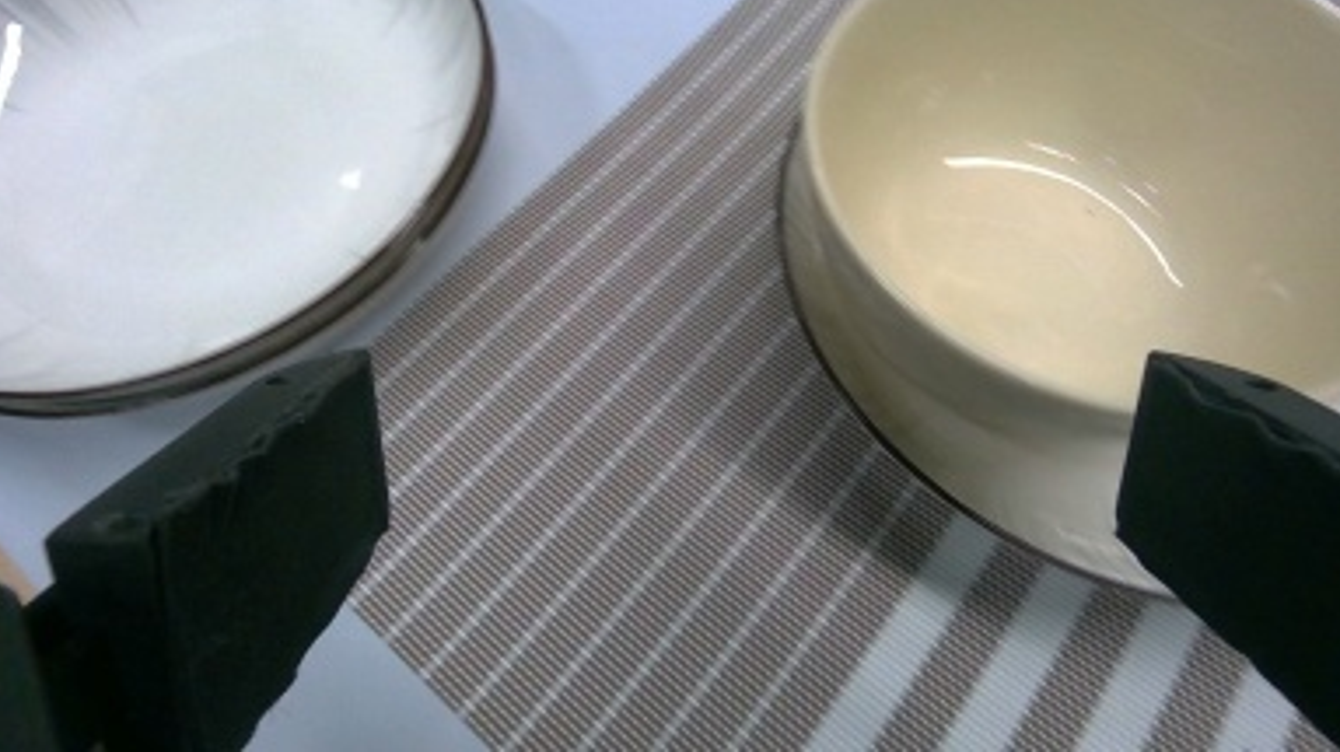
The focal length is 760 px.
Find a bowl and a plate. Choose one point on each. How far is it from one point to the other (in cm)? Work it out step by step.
Bowl: at (1096, 176), depth ≈ 20.7 cm
Plate: at (187, 138), depth ≈ 23.6 cm
Gap across the image ≈ 26.9 cm
Depth gap = 23.6 - 20.7 = 2.9 cm
Straight-line distance = √(gap across the image² + depth gap²) = √(26.9² + 2.9²) = 27.1 cm
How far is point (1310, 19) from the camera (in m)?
0.161
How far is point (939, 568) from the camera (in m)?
0.181
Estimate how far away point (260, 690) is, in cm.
6.5
